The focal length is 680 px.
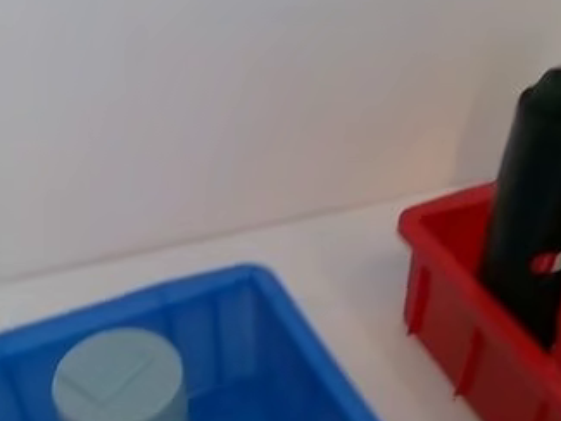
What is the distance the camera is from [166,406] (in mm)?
230

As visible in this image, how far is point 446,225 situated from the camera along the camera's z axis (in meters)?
0.357

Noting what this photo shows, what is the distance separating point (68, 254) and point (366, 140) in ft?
0.656

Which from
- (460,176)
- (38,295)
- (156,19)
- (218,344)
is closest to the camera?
(218,344)

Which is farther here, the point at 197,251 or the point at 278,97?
the point at 197,251

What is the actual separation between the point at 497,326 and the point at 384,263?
14.5 cm

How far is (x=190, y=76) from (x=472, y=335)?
195 mm

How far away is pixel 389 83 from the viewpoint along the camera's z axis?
0.423m

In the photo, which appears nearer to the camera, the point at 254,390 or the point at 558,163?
the point at 558,163

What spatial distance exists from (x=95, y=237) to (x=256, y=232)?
10.5 cm

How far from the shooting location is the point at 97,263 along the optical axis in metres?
0.417

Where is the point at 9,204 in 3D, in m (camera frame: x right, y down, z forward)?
(-0.150, -0.003, 0.367)

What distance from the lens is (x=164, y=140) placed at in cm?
38.4

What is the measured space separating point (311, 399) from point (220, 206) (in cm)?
18.1

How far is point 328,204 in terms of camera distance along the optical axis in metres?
0.463

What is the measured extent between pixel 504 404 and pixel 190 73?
0.227 metres

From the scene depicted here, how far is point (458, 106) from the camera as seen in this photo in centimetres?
45.4

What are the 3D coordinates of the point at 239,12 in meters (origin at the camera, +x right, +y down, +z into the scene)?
(-0.022, -0.102, 0.359)

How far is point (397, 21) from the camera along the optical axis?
0.400 m

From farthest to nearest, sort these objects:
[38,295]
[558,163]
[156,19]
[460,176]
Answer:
[460,176], [38,295], [156,19], [558,163]

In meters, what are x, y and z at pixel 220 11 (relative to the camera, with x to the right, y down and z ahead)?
(-0.031, -0.102, 0.354)

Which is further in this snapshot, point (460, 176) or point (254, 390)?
point (460, 176)

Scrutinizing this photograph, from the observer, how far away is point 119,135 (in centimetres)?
37.0
